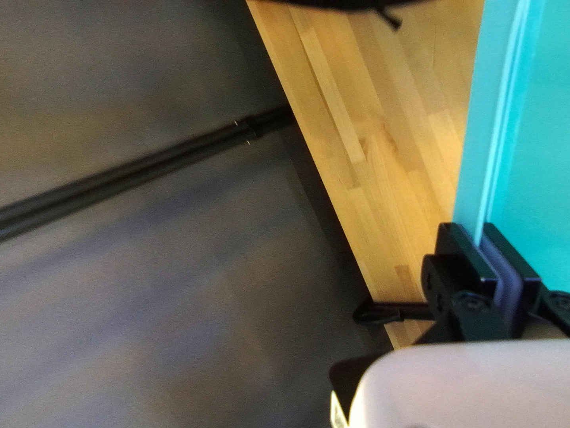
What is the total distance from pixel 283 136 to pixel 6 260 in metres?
0.51

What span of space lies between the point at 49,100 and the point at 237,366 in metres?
0.50

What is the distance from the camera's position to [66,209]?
0.61 metres

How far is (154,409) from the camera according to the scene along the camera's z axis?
620 millimetres

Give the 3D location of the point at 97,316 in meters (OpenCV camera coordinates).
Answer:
(-0.266, 0.146, 0.607)

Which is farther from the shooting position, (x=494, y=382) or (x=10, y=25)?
(x=10, y=25)

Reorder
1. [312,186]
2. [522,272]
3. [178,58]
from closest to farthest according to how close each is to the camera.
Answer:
[522,272]
[178,58]
[312,186]

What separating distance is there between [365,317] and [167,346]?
0.32 metres

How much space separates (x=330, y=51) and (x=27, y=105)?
0.43 metres

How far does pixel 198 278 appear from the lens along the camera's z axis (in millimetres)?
699

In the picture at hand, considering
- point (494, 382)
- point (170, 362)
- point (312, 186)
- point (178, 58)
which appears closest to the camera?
point (494, 382)

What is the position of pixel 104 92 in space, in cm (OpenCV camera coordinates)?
(-28.3, -19.0, 68.0)

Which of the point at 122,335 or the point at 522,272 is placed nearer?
the point at 522,272

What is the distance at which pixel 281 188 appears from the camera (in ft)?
2.71

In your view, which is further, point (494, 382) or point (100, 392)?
point (100, 392)

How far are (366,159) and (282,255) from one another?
28.2 cm

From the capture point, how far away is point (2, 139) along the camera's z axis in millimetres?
592

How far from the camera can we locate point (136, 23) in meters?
0.73

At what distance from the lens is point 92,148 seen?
0.66m

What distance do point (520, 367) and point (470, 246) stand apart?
6.4cm

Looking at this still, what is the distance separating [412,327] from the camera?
2.231 feet

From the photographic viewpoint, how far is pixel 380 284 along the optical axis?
0.69 meters

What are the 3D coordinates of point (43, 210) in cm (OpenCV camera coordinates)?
(-33.0, -0.5, 59.2)
